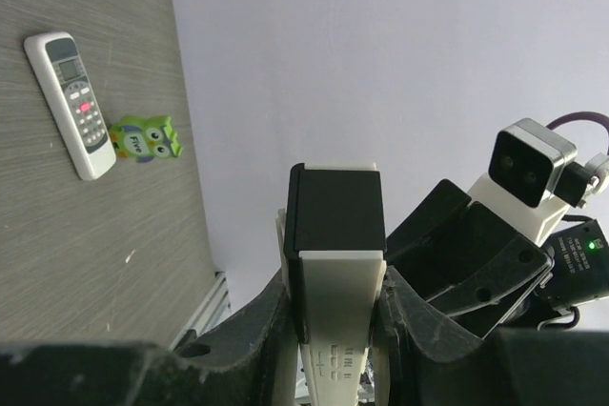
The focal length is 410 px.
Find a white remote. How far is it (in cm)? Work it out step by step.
Position in the image: (50, 48)
Endpoints: (44, 34), (103, 172)
Size in the image = √((103 − 44)² + (172 − 34)²) = 150 px
Actual size ≈ 13.2 cm
Distance from the camera = focal length × actual size ÷ size in the image = 410 × 13.2 ÷ 150 = 36.1 cm
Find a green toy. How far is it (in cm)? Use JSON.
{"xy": [143, 136], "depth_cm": 46.6}
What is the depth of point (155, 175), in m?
0.577
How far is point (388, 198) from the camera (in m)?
0.820
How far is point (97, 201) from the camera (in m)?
0.434
